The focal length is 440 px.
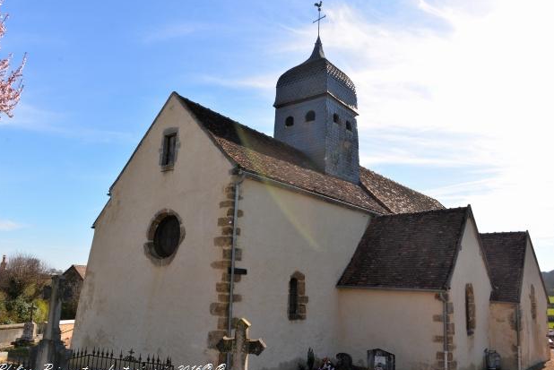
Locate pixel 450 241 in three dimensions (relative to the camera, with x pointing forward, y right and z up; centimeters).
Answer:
(1372, 544, -177)

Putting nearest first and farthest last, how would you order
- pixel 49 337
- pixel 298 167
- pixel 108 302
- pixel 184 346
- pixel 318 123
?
pixel 49 337
pixel 184 346
pixel 108 302
pixel 298 167
pixel 318 123

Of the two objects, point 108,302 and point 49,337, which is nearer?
point 49,337

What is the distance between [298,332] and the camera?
12.6m

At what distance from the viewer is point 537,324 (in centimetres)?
1756

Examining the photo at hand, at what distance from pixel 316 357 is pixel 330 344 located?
840 mm

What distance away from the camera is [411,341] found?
1269 cm

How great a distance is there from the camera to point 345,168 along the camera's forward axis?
1934 cm

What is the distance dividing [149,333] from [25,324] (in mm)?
9614

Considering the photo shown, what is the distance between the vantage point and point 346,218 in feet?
50.8

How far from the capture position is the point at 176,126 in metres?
13.2

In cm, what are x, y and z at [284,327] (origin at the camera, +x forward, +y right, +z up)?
(1211, 21, -393)

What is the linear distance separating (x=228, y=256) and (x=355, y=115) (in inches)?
479

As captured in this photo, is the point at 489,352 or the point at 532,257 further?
the point at 532,257

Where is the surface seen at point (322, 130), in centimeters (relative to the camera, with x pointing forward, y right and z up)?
(1863, 192, 232)

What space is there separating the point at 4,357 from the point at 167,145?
8.36 metres

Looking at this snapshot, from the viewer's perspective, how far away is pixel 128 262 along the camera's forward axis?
42.8ft

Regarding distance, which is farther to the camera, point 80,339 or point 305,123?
point 305,123

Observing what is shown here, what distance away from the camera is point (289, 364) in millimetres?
12089

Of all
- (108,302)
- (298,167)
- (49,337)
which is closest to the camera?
(49,337)

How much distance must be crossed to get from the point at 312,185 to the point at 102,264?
710 cm

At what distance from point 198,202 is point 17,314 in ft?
54.7

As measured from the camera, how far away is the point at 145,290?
1226 centimetres
